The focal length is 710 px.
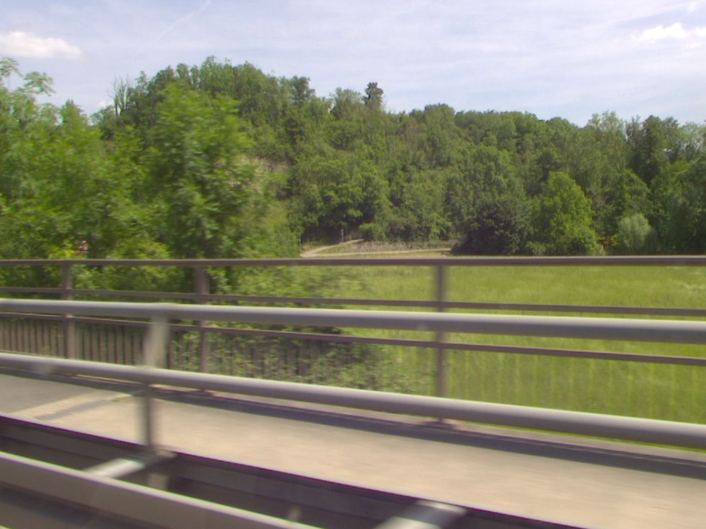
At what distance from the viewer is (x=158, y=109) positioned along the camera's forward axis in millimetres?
12050

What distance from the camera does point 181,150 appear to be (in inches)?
444

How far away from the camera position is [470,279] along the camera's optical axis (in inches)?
2478

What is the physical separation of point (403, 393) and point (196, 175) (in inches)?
195

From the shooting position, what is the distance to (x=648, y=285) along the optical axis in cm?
5679

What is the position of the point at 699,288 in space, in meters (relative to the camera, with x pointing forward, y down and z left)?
(53.38, 1.82, -26.93)

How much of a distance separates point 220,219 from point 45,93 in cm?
602

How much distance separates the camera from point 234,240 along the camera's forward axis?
12.6m

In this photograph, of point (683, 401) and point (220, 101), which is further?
point (683, 401)

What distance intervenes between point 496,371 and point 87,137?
56.3ft

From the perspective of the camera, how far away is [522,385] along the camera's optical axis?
2295 cm

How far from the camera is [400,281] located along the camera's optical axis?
61.3m

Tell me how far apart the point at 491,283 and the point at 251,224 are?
50.2 metres

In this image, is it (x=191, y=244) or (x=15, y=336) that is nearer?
(x=15, y=336)

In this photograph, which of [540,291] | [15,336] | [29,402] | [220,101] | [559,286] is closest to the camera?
[29,402]

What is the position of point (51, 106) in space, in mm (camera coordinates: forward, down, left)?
(16110, -3357, 6632)

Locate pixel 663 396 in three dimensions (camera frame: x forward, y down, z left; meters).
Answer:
(21.54, 3.98, -9.71)

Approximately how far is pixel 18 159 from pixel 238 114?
5457 mm

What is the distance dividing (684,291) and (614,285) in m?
5.94

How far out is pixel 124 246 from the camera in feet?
45.5

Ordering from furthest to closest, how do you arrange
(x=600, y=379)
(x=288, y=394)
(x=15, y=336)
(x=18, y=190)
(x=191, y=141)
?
(x=600, y=379) > (x=18, y=190) > (x=191, y=141) > (x=288, y=394) > (x=15, y=336)

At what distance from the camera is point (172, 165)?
11.9 m

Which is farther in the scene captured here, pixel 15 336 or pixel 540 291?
pixel 540 291
